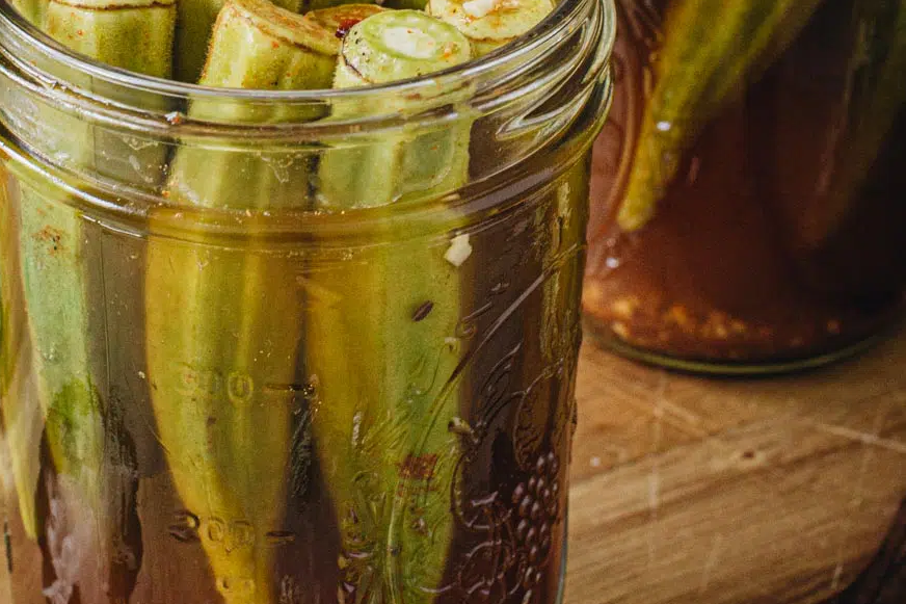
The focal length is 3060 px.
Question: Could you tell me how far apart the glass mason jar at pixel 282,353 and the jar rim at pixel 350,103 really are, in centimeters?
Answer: 3.9 centimeters

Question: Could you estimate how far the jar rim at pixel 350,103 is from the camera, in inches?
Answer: 15.8 inches

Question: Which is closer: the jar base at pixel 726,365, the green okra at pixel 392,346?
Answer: The green okra

